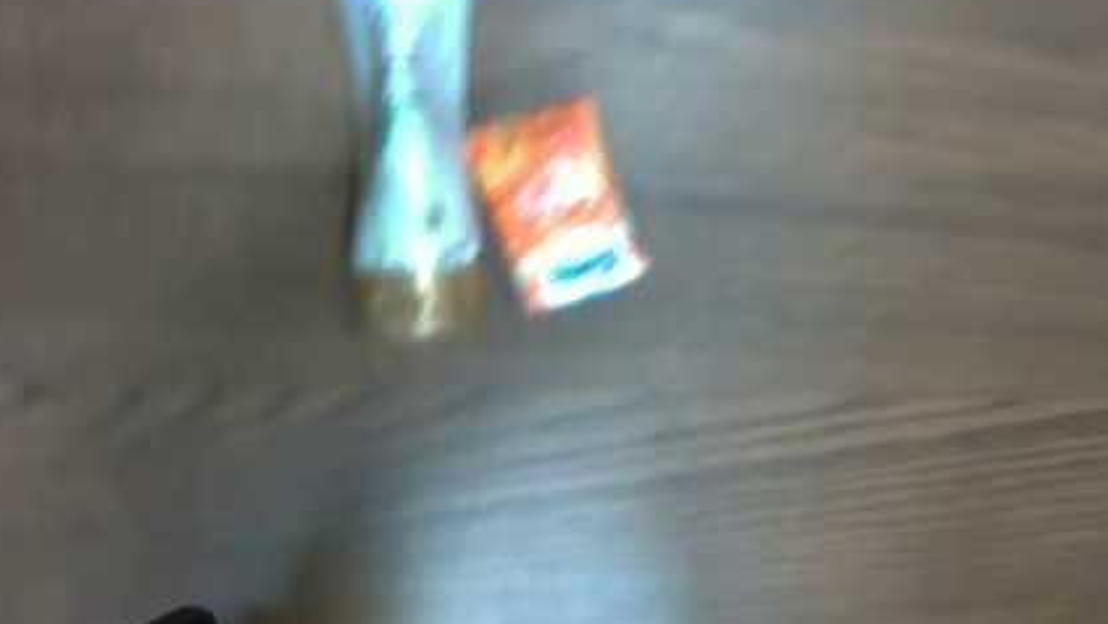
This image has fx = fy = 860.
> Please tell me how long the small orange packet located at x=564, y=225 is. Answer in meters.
0.074
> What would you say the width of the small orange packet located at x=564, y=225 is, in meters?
0.049
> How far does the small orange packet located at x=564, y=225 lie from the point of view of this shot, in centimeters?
33.3
